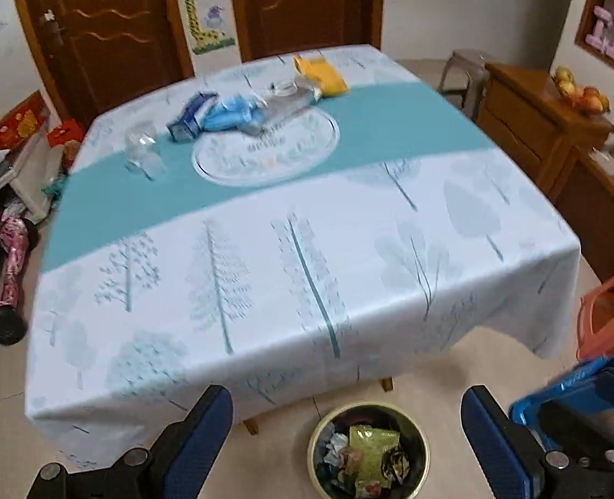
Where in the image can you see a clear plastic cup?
(144, 149)

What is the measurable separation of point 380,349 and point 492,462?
0.253m

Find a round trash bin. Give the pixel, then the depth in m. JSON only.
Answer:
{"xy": [313, 450], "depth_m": 0.548}

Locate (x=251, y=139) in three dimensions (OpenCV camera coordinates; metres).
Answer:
(-0.078, -0.154, 0.443)

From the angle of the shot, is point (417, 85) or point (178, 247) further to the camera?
point (417, 85)

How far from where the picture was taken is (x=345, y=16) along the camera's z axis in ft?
6.137

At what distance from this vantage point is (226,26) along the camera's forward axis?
159.6 centimetres

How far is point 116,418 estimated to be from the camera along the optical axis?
27.8 centimetres

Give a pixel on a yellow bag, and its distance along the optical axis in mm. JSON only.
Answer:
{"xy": [320, 76], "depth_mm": 480}

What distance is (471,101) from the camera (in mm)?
1395

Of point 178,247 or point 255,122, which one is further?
point 255,122

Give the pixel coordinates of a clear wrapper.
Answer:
[285,101]

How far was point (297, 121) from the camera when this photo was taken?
1.513 feet

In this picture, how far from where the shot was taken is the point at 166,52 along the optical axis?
172.4 cm

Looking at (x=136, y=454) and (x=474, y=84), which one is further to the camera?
(x=474, y=84)

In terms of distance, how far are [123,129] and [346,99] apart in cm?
41.0

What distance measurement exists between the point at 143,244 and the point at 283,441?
66.7 centimetres

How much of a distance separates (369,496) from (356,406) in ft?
0.782

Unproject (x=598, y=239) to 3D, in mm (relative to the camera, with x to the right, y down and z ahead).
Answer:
(1120, -93, 938)

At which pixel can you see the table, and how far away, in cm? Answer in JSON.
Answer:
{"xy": [290, 282], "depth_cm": 29.2}

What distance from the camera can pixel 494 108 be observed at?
47.29 inches

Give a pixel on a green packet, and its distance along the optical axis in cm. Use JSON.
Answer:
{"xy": [372, 439], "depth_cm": 65.2}

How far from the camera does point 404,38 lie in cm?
192.6
